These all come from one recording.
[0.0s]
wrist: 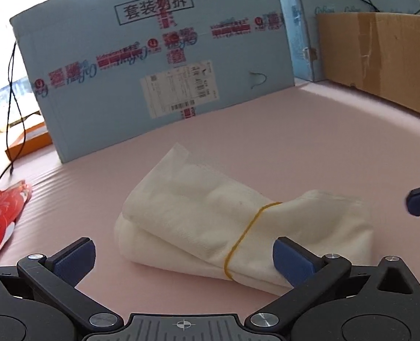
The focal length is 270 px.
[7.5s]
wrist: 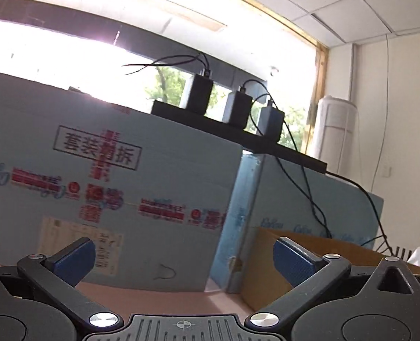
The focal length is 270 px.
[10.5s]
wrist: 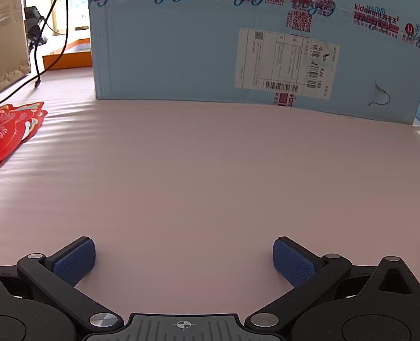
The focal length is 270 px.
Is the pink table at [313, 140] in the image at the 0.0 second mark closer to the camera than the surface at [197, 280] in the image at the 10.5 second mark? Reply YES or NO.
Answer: NO
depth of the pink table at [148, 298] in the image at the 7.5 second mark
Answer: 15.1 in
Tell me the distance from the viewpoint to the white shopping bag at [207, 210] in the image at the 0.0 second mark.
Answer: 6.3 in
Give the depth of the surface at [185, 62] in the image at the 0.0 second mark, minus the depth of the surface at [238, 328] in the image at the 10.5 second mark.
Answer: 14.9 in
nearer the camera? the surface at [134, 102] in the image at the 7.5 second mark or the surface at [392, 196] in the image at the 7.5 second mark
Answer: The surface at [392, 196] in the image at the 7.5 second mark
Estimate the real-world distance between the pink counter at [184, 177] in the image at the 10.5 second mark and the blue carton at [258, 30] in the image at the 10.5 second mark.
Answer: 7.7 in
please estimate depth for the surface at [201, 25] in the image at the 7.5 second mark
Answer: 121.2 in
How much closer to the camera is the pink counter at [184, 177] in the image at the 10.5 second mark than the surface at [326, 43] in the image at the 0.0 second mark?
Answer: 10.3 in
